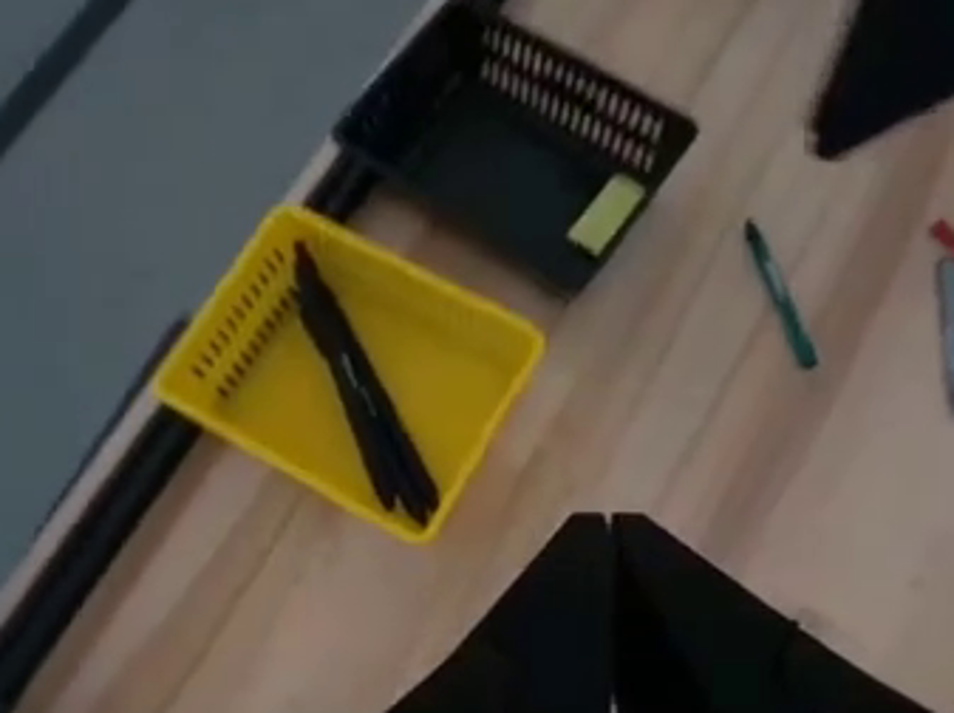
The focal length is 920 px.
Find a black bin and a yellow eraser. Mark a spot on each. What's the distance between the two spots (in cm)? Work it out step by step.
Black bin: pixel (519, 145), depth ≈ 51.3 cm
Yellow eraser: pixel (607, 213), depth ≈ 48.7 cm
Offset in the image plane ≈ 6.4 cm
Depth offset = 51.3 - 48.7 = 2.6 cm
Distance = sqrt(offset in the image plane^2 + depth offset^2) = sqrt(6.4^2 + 2.6^2) = 6.9 cm
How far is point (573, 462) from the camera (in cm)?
45.8
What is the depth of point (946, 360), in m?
0.467
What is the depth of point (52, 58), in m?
1.538
